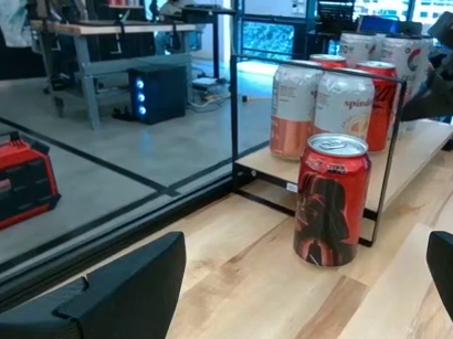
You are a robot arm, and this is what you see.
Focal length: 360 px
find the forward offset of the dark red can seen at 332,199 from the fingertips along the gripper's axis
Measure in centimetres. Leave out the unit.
18.7
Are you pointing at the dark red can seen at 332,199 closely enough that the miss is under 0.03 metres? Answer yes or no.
no
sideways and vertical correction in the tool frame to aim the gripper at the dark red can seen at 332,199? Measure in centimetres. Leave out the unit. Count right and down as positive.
(3.9, 6.1)
